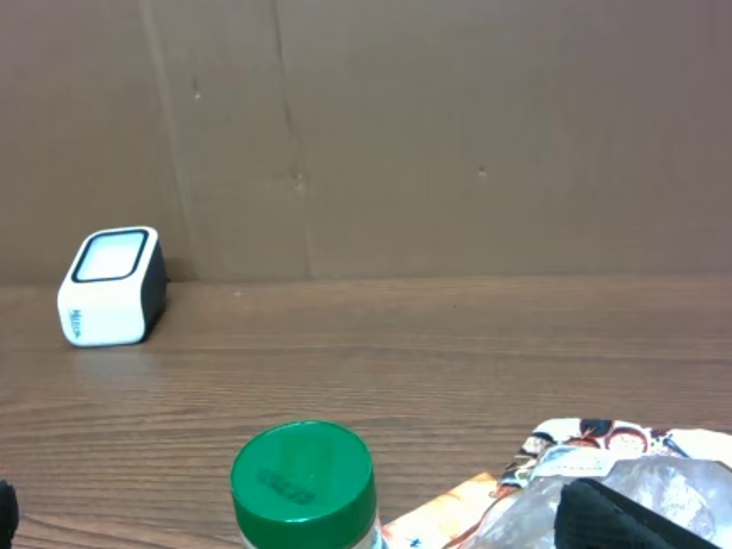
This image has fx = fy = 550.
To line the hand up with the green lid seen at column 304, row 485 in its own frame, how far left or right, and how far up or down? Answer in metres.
right by 0.003 m; down by 0.102 m

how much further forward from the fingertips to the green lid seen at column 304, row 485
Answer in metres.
around 0.115 m

